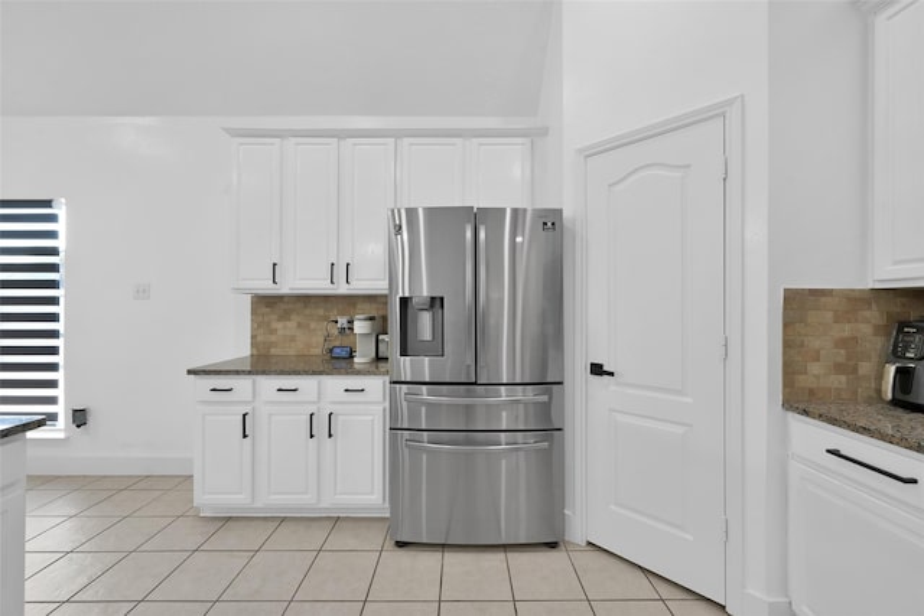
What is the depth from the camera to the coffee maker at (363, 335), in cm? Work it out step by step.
Opposite edges: (365, 314), (365, 363)
Physical span across the view ≈ 33.1 cm
Span in the image = 363 − 314 = 49 px
Focal length ≈ 520 px
Distance from the camera = focal length × physical span ÷ span in the image = 520 × 33.1 ÷ 49 = 351.3 cm
